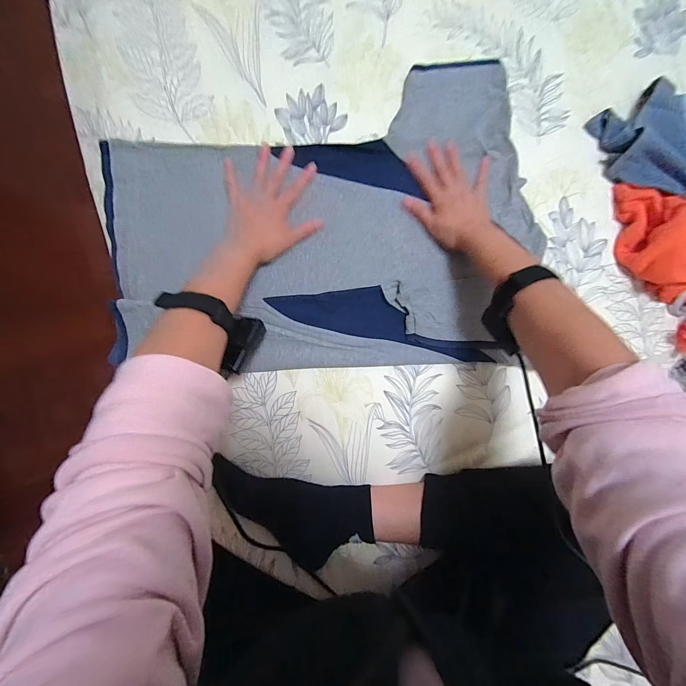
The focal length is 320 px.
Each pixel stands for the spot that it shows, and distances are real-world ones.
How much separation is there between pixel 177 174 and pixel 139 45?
0.201 m

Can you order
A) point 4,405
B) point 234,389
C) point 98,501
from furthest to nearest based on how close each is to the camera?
1. point 4,405
2. point 234,389
3. point 98,501

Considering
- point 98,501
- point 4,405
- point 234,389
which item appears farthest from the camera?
point 4,405

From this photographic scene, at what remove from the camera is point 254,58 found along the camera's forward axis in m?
0.464

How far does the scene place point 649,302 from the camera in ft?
1.632

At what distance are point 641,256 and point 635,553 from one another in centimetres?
45.3

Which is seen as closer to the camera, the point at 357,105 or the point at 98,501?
the point at 98,501

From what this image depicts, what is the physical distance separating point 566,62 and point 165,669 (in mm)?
814

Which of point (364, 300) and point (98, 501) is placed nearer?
point (98, 501)

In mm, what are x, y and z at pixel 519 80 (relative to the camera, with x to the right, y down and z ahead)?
(269, -401, 492)

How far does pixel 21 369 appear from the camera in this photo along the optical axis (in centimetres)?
124.3

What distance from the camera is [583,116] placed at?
19.55 inches

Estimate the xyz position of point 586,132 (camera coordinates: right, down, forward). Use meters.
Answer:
(0.375, -0.324, 0.496)

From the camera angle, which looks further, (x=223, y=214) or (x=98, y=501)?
(x=223, y=214)

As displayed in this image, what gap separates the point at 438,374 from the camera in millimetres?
462

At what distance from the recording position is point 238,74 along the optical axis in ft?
1.522

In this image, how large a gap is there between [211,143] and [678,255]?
26.56 inches

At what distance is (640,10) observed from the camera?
0.512 m

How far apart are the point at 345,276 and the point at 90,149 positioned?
41.8 cm

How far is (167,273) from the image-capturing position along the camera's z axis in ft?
1.446

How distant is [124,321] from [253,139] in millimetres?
311

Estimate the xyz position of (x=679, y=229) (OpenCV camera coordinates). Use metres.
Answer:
(0.458, -0.155, 0.439)

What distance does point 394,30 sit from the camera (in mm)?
478
